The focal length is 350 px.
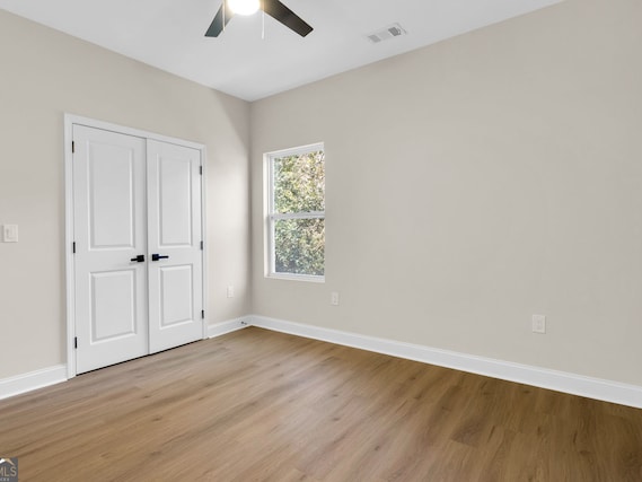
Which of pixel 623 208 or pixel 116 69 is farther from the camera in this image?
pixel 116 69

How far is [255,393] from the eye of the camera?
2605 millimetres

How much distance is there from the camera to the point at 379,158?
3.50m

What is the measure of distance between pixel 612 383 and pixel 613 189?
133 centimetres

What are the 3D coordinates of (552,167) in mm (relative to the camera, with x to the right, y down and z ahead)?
(1715, -546, 2706)

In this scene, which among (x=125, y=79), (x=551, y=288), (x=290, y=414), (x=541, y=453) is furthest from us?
(x=125, y=79)

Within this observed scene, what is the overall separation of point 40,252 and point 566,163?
4054 mm

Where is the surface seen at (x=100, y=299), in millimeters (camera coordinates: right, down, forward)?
(-1961, 522, 3070)

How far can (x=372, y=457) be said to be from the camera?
1.87 meters

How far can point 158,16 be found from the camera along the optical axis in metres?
2.65

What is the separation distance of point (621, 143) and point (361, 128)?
203cm

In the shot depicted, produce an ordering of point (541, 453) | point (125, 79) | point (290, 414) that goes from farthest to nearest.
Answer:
1. point (125, 79)
2. point (290, 414)
3. point (541, 453)

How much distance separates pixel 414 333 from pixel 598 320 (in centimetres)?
135

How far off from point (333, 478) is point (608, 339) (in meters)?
2.15

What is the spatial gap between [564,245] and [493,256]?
1.57ft

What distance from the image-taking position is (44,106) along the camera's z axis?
107 inches

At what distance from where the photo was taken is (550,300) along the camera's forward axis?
2730 mm

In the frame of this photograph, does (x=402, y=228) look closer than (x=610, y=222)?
No

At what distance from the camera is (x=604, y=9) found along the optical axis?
2.54 metres

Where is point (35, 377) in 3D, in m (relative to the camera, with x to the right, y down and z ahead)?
(-2.21, 1.06, 2.65)

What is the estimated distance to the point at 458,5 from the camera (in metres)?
2.66

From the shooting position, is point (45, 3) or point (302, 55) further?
point (302, 55)

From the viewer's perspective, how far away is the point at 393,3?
8.56ft
